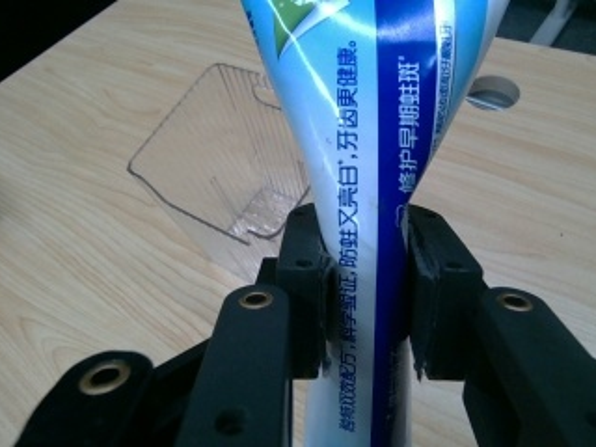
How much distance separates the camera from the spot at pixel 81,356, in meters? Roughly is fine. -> 0.30 m
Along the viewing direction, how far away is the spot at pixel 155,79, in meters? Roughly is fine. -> 0.47 m
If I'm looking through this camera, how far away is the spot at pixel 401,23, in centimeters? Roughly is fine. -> 7 cm
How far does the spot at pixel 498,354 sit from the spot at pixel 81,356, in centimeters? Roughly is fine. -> 31 cm
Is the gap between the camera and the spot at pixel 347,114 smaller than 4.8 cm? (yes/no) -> No
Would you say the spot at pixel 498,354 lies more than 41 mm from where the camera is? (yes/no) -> Yes
